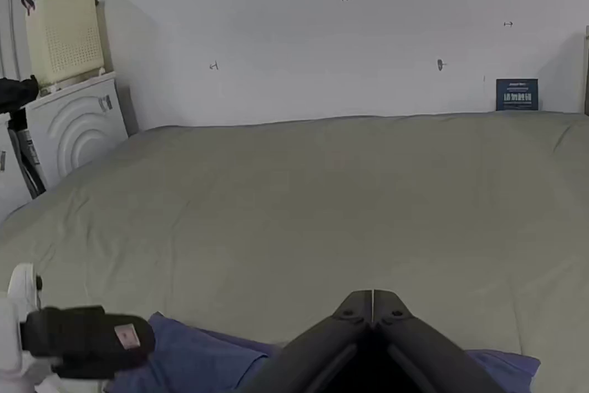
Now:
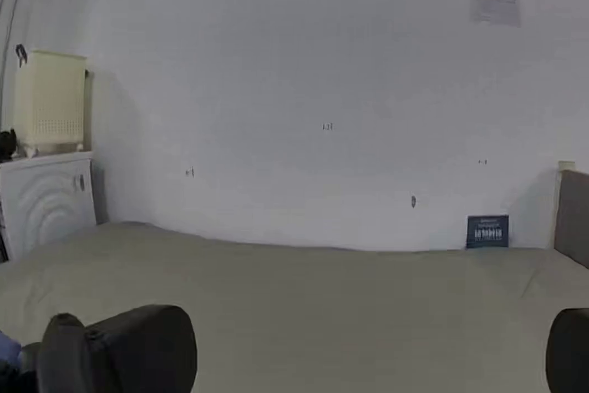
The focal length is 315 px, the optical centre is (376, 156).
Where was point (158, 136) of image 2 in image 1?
[176, 39]
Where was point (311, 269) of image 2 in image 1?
[340, 136]
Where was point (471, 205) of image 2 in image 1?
[498, 70]
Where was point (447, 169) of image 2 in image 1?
[471, 31]
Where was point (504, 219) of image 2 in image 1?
[533, 83]
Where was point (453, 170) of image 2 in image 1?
[477, 33]
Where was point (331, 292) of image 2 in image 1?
[361, 151]
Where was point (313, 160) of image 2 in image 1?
[333, 32]
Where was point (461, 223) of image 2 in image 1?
[489, 86]
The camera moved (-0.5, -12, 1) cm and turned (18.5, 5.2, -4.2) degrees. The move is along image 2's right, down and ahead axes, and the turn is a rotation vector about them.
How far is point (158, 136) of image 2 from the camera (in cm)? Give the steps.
In image 1: (176, 39)
Lens distortion: too large to triangulate
Depth: about 125.2 cm
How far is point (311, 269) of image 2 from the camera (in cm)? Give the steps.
In image 1: (340, 136)
Lens distortion: too large to triangulate
Depth: about 97.0 cm
